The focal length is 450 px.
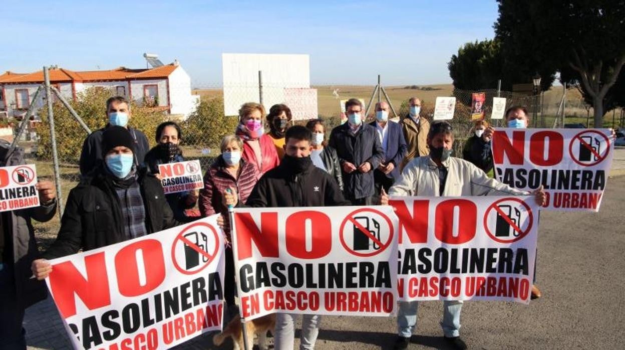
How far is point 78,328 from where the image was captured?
105 inches

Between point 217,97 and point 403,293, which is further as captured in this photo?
point 217,97

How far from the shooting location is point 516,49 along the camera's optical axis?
91.2 feet

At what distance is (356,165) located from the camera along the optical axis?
564 centimetres

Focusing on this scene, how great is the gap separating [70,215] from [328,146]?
3.14m

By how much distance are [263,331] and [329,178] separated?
1384 mm

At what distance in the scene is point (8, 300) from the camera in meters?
3.01

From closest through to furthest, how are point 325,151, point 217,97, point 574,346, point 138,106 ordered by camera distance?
point 574,346, point 325,151, point 138,106, point 217,97

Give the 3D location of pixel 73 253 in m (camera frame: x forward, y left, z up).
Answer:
(2.91, 1.56, -0.51)

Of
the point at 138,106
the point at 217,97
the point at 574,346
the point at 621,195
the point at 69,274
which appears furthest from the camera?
the point at 217,97

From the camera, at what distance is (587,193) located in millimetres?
4875

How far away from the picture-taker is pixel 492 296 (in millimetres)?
3566

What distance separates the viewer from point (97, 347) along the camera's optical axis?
9.02 feet

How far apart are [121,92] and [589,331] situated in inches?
1714

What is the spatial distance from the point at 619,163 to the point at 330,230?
49.4ft

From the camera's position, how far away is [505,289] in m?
3.56

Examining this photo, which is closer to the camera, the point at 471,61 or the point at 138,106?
the point at 138,106

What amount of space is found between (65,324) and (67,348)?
1571 millimetres

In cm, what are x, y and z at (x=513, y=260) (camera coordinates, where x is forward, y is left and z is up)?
(354, -159, -68)

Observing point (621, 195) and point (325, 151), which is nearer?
point (325, 151)

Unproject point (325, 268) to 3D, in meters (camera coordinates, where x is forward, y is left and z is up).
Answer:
(3.27, -0.09, -0.68)

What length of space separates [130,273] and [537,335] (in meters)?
3.58

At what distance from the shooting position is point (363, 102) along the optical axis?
646 centimetres
